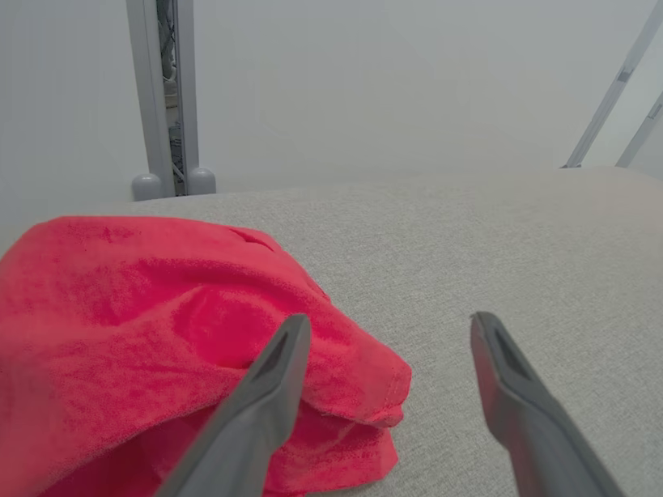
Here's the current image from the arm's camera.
the metal post located at (150, 87) depth (from camera): 553 mm
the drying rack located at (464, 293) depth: no drying rack visible
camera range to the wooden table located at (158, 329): can't see any wooden table
depth to the spot at (102, 189): 617 mm
